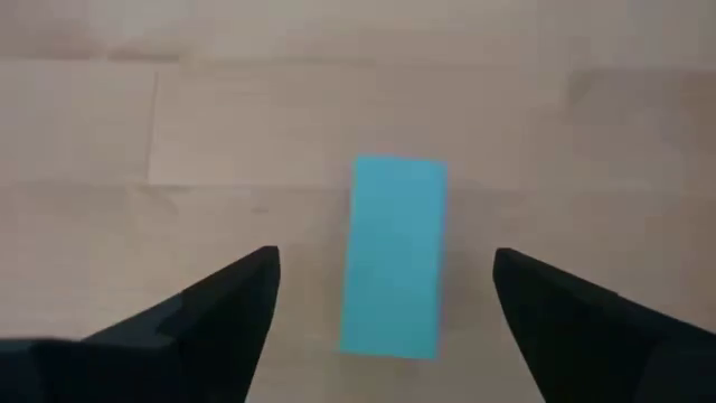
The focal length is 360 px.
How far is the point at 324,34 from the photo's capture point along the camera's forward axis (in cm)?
12.4

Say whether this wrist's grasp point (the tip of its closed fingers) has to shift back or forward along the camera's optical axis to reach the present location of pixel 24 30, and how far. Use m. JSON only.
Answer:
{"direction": "forward", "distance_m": 0.020}

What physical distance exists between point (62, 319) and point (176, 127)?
7.3cm

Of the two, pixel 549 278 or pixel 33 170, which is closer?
pixel 549 278

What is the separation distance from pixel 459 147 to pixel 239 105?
0.07 meters

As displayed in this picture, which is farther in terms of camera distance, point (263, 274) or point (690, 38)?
point (690, 38)

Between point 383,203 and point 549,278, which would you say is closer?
point 549,278

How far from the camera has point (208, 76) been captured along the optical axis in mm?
123

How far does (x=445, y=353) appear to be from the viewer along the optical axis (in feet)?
0.36

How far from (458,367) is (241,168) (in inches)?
3.67

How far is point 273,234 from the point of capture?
0.12 meters

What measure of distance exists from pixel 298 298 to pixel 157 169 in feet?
0.21

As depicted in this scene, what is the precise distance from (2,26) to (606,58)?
21.3cm

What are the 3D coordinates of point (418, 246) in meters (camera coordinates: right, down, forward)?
(0.017, 0.014, 0.100)

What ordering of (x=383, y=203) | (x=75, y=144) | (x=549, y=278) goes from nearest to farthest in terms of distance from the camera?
(x=549, y=278), (x=383, y=203), (x=75, y=144)

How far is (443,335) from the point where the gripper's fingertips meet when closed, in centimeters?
2.9

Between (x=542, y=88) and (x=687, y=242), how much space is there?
66 mm

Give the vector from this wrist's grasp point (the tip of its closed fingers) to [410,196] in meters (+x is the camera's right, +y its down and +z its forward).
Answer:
(0.005, -0.019, -0.005)

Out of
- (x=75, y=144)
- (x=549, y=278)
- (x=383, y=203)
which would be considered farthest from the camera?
(x=75, y=144)

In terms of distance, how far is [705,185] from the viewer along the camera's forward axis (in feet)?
0.37

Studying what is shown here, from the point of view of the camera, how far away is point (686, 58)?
11.9 cm

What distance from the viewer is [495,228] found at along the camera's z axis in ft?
0.37

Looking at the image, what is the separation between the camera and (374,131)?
11.9cm

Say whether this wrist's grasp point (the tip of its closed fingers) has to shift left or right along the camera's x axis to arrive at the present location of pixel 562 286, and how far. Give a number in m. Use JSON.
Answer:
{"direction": "right", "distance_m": 0.033}

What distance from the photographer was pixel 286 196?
11.8cm

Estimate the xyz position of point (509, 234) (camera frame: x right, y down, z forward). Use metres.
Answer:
(0.048, 0.012, 0.114)

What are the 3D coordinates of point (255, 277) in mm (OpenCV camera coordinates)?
(-24, 19, 84)
